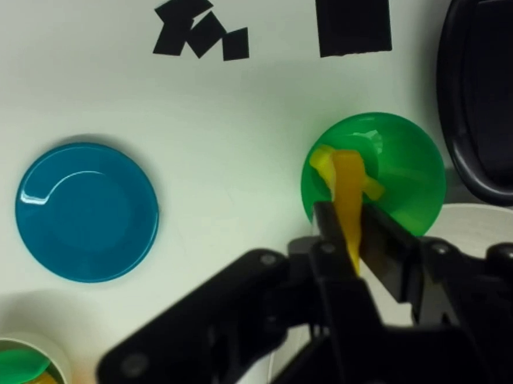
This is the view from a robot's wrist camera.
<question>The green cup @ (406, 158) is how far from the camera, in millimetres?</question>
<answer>252 mm</answer>
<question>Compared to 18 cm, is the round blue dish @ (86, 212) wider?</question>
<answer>no</answer>
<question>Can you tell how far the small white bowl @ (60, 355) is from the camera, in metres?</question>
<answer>0.292 m</answer>
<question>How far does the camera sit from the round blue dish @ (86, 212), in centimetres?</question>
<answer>29.8 cm</answer>
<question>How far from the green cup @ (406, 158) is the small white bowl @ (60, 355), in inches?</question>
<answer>10.4 in</answer>
